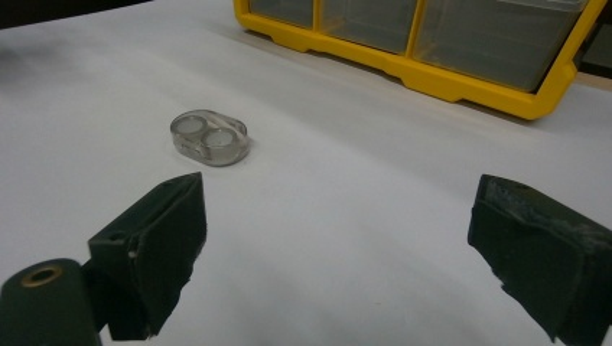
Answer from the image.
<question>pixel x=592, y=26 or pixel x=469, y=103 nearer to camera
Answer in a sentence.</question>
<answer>Comparing how far pixel x=592, y=26 and pixel x=469, y=103 are from the camera, the nearer is pixel x=592, y=26.</answer>
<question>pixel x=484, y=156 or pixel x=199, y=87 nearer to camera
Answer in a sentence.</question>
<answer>Comparing how far pixel x=484, y=156 and pixel x=199, y=87 are from the camera, the nearer is pixel x=484, y=156.</answer>
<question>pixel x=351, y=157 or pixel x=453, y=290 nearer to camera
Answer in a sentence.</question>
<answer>Comparing how far pixel x=351, y=157 and pixel x=453, y=290 are from the camera, the nearer is pixel x=453, y=290.</answer>
